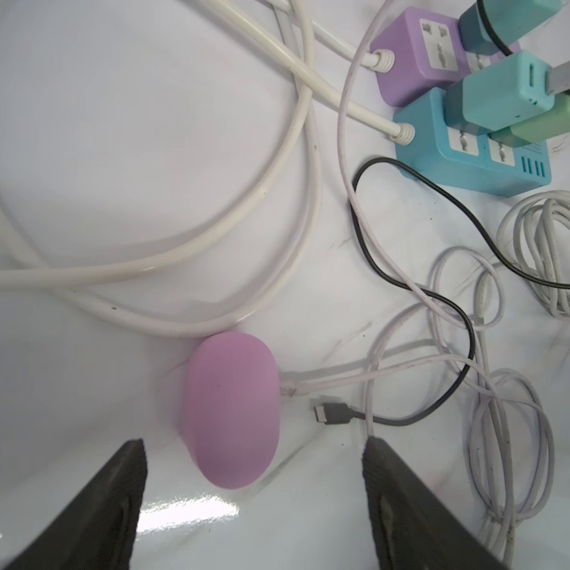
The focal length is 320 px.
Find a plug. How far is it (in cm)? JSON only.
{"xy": [496, 98], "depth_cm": 18.8}
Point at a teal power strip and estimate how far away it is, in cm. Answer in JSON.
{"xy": [458, 159], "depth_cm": 21.8}
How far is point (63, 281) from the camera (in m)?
0.128
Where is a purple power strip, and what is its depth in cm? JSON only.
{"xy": [433, 62], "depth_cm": 21.8}
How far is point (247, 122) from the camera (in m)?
0.181
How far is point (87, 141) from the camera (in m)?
0.143
